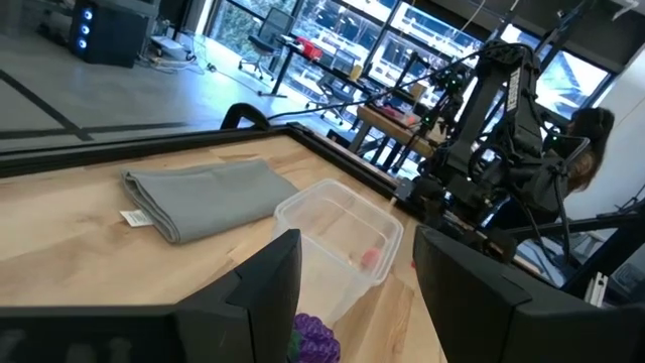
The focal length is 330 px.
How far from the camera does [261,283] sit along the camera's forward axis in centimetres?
6.7

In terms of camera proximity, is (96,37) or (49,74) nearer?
(49,74)

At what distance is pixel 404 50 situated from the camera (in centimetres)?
365.1

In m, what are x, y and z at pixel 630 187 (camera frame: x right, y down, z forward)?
(3.200, 0.020, 3.394)

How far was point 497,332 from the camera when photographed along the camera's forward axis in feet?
0.203

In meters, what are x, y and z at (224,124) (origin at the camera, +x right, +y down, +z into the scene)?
(-0.225, -0.134, 0.721)

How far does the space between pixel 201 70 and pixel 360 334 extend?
432.9 centimetres

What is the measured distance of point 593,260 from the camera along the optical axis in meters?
0.653

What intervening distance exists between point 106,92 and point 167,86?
734 mm

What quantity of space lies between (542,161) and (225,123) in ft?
1.982

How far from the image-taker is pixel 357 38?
148.55 inches

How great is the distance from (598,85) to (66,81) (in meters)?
4.824

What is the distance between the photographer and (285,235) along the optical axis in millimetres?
100

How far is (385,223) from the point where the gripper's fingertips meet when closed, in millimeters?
330

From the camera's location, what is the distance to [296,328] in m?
0.259

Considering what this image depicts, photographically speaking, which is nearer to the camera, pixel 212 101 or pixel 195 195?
pixel 195 195

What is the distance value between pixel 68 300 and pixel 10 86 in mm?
2464

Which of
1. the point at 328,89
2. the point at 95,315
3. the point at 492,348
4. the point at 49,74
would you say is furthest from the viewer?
the point at 328,89

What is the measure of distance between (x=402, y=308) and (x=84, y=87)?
2.767m

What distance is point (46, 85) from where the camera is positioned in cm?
210.2

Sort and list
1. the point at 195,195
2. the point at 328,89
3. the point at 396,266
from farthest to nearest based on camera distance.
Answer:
the point at 328,89 > the point at 396,266 > the point at 195,195

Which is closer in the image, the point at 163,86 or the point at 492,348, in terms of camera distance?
the point at 492,348

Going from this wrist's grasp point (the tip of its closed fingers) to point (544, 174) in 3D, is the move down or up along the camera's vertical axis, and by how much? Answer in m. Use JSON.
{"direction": "up", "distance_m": 0.034}

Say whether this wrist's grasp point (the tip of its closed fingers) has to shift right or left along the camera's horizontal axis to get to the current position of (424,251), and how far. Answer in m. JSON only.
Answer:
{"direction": "right", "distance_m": 0.019}

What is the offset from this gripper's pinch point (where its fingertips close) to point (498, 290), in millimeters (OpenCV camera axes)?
(23, 1, -47)

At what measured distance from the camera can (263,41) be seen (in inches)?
163.01

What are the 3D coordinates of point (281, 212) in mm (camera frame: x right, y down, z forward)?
(-42, 25, 308)
